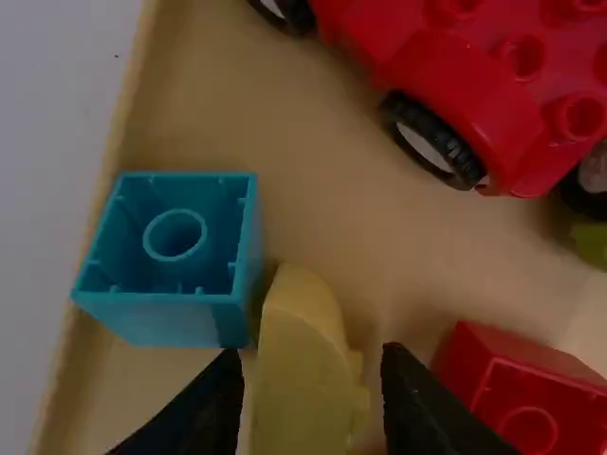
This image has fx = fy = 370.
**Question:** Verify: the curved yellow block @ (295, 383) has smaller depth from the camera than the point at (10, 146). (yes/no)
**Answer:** Yes

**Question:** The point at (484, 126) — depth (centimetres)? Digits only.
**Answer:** 6.4

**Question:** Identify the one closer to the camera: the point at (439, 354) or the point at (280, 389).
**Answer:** point at (280, 389)

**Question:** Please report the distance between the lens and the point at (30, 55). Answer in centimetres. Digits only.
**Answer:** 9.6

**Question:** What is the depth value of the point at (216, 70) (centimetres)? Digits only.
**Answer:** 9.4

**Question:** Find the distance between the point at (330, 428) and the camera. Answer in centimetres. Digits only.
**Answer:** 7.6

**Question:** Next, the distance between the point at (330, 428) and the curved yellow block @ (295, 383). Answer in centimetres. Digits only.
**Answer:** 1.3

